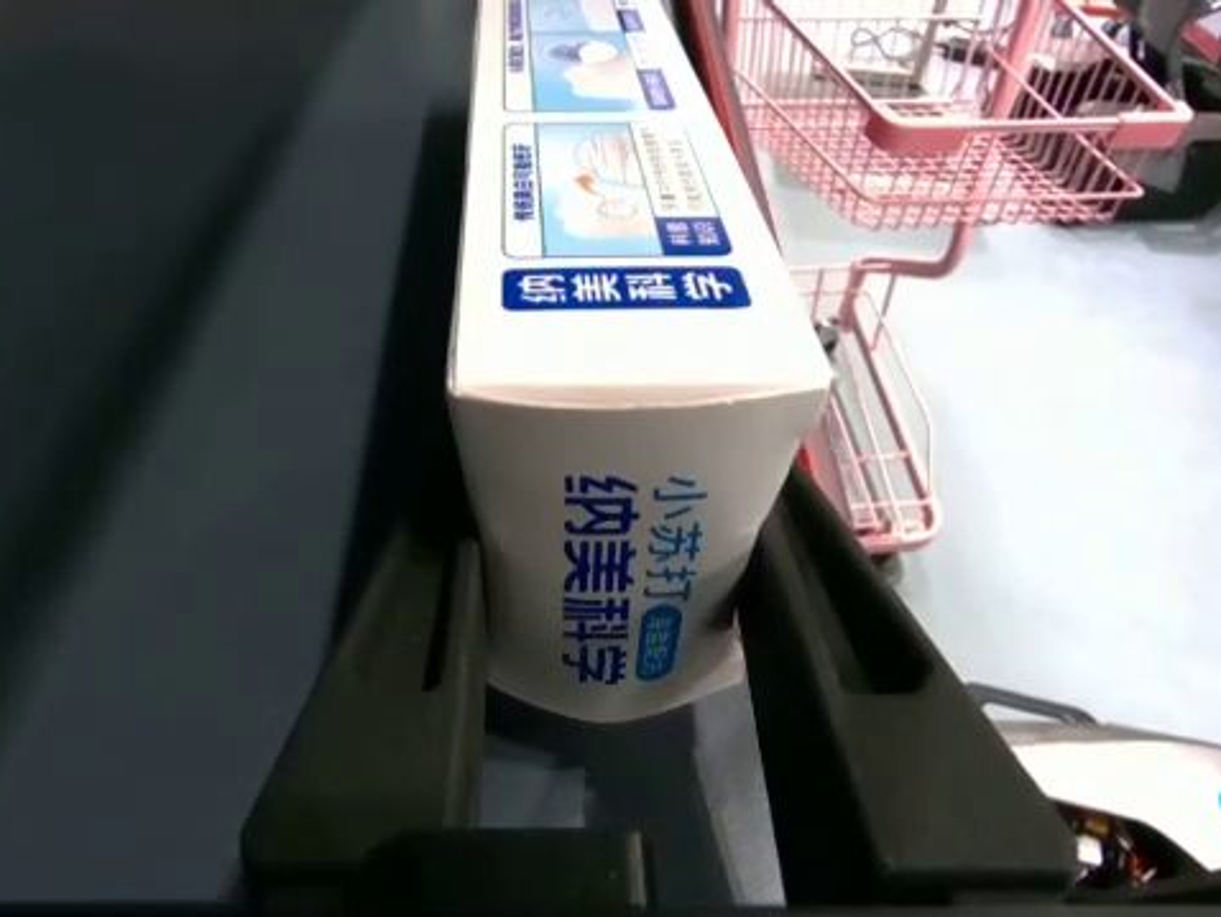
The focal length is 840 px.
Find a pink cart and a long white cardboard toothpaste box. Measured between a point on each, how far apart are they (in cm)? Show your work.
Pink cart: pixel (948, 141), depth ≈ 74.9 cm
Long white cardboard toothpaste box: pixel (637, 366), depth ≈ 8.4 cm
Gap in the image plane ≈ 45.2 cm
Depth gap = 74.9 − 8.4 = 66.5 cm
Distance = √(gap in the image plane² + depth gap²) = √(45.2² + 66.5²) = 80.4 cm
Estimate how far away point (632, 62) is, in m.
0.145
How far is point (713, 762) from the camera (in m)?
0.134
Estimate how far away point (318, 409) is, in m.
0.195
